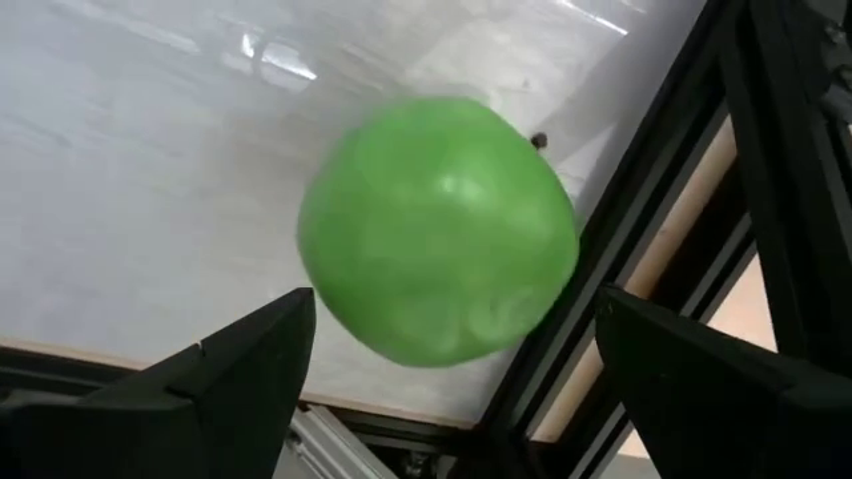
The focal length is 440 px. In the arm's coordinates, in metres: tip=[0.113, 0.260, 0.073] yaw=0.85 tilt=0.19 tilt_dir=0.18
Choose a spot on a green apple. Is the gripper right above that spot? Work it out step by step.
Green apple: pixel (437, 229)
Spot straight below the gripper: (465, 309)
Offset right in the image ~ -0.006 m
Offset up in the image ~ 0.021 m
Image right, in the arm's axes = (cos(yaw), sin(yaw)) = (cos(0.85), sin(0.85)) = (0.660, 0.751)
Image up, in the arm's axes = (-sin(yaw), cos(yaw)) = (-0.751, 0.660)
Move = offset right * image right + offset up * image up = -0.006 * (0.660, 0.751) + 0.021 * (-0.751, 0.660) = (-0.020, 0.009) m
Target = tip + move = (0.113, 0.260) + (-0.020, 0.009) = (0.093, 0.269) m
Length of the move = sqrt((-0.020)**2 + 0.009**2) = 0.022 m
Lined up (within 0.02 m)? 0.022 >= 0.02, so no
